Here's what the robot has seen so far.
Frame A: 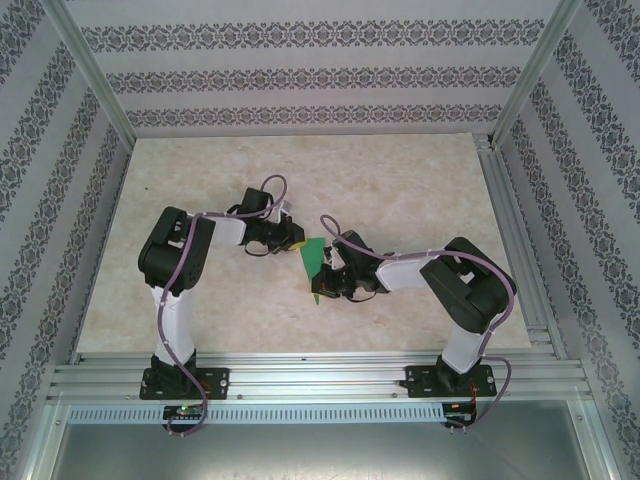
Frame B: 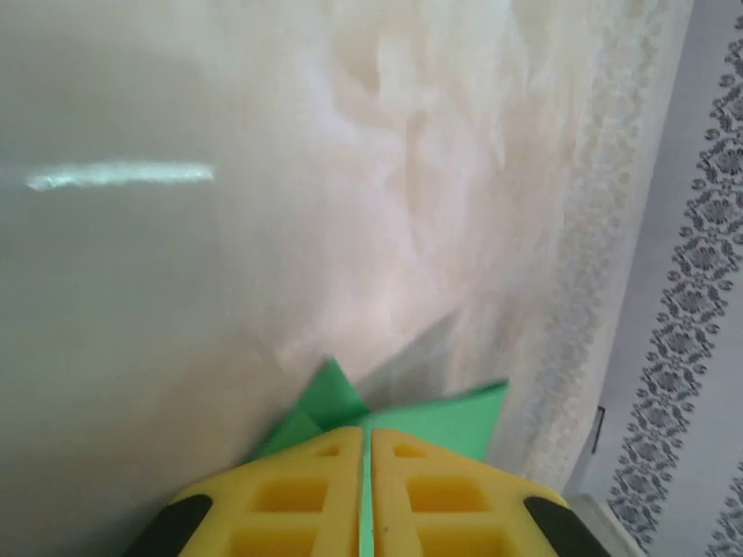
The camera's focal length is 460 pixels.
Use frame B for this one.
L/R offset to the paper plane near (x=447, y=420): 2.4 cm right
